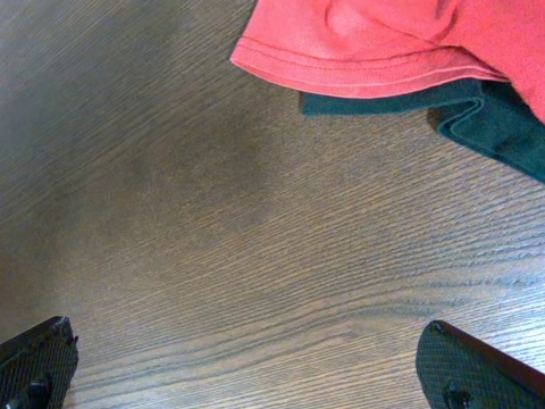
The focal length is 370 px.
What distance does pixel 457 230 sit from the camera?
0.204m

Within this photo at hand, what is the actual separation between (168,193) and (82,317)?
132 mm

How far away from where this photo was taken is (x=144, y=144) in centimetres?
26.3

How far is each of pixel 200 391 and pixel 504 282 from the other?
0.204 meters

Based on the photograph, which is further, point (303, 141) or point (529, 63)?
point (303, 141)

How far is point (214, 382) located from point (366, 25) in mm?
246

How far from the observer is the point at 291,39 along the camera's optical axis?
218 mm

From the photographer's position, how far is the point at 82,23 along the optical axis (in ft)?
0.903

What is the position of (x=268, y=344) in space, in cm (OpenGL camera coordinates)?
(-0.3, -9.1, -24.0)

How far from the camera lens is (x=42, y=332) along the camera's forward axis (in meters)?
0.078

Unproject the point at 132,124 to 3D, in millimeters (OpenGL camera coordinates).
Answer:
(-104, 59, -265)

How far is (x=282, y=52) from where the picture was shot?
0.723 feet

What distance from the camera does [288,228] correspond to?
23.2cm

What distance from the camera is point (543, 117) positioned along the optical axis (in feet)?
0.571

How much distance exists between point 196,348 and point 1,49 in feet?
0.999

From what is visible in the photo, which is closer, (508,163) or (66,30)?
(508,163)

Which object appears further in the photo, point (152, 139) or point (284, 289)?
point (152, 139)
